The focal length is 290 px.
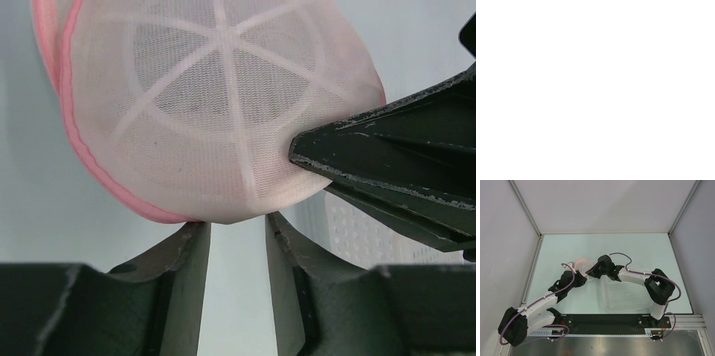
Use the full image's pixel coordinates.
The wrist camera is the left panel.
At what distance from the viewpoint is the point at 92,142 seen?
111 mm

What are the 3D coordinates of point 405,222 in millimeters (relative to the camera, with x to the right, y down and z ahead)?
(66, 16, 114)

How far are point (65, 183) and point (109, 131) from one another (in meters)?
0.09

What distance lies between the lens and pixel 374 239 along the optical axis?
12.45 inches

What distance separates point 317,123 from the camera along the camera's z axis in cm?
11.2

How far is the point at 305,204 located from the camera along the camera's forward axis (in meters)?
0.27

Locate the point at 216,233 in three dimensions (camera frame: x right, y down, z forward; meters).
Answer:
(-0.018, 0.040, 0.225)

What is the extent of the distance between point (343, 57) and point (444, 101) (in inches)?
1.67

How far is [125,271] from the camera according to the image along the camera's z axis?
0.07m

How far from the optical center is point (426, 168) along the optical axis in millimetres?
97

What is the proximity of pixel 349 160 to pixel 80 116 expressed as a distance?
0.10m

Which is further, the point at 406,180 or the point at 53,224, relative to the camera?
the point at 53,224

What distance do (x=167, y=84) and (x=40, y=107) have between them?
0.387 feet

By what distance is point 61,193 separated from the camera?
0.573 ft

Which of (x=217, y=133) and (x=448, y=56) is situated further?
(x=448, y=56)

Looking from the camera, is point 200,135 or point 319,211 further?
point 319,211

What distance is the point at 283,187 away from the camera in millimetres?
111

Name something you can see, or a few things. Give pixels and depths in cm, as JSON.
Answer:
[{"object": "bag", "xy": [216, 111], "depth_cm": 10.2}]
